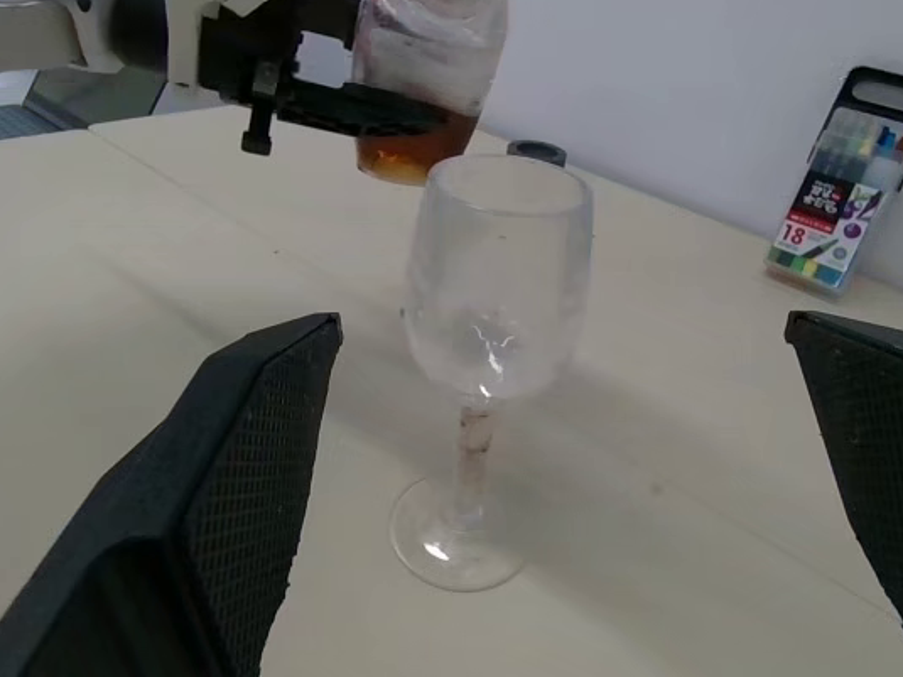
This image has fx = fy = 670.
> Looking at this picture, how long is the marker pack at <849, 181>?
[A] 12.7 cm [B] 44.6 cm [C] 19.3 cm [D] 29.4 cm
C
> What's the range from the camera to the marker pack at <849, 181>?
[A] 36.7 cm [B] 24.3 cm [C] 16.1 cm [D] 55.3 cm
D
> Width of the marker pack at <849, 181> please.
[A] 13.5 cm [B] 7.3 cm
B
> What's the distance from my viewpoint to the bottle at <427, 43>?
[A] 13.0 cm [B] 25.7 cm [C] 18.3 cm [D] 9.2 cm
B
